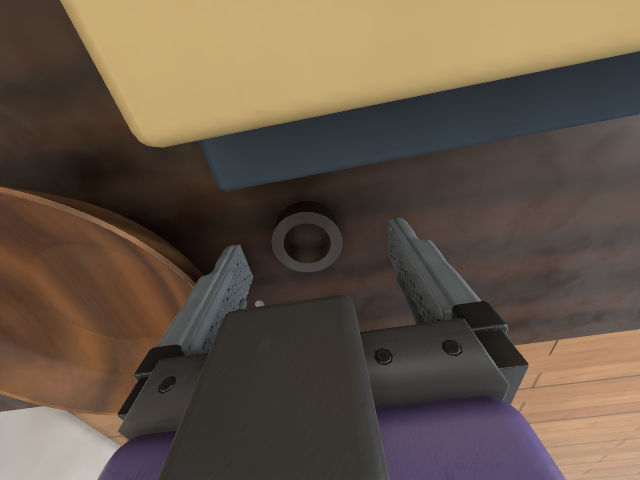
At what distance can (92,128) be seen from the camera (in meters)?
0.14

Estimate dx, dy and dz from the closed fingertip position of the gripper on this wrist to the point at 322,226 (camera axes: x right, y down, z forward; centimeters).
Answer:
(0.4, -1.5, -0.4)

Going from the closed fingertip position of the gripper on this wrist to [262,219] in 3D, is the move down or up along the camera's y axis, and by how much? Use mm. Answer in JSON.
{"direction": "up", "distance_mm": 21}

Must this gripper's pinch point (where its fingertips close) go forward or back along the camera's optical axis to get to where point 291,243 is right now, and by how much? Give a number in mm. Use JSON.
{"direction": "forward", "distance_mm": 22}

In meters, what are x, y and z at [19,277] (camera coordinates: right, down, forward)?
(-0.227, 0.028, 0.179)

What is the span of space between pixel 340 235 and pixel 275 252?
4.6 cm

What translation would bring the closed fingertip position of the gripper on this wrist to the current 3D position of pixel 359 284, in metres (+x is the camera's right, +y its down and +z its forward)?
(0.037, 0.032, 0.046)

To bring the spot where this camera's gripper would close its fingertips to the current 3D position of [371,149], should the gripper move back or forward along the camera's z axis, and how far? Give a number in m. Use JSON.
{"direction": "back", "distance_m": 0.044}

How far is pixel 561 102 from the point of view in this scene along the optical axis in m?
0.11

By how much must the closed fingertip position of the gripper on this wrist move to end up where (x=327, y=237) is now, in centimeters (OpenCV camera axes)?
(0.8, -0.9, 2.1)

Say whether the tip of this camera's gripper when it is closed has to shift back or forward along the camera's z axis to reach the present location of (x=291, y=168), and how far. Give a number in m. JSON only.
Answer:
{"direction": "back", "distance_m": 0.041}

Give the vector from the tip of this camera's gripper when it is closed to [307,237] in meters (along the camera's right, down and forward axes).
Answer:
(-0.007, -0.009, 0.021)

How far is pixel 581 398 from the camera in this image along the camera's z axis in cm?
117.5

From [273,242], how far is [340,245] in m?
0.04

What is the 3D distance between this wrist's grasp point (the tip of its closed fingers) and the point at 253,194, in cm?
5.6

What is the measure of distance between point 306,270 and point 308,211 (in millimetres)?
46

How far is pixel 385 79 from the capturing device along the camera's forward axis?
54 mm

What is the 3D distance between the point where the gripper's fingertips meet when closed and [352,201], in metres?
0.04

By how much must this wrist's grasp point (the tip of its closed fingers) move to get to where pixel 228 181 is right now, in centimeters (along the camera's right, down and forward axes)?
(-4.3, -3.6, -3.8)

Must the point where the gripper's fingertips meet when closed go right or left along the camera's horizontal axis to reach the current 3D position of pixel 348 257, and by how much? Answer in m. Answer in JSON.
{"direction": "right", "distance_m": 0.025}
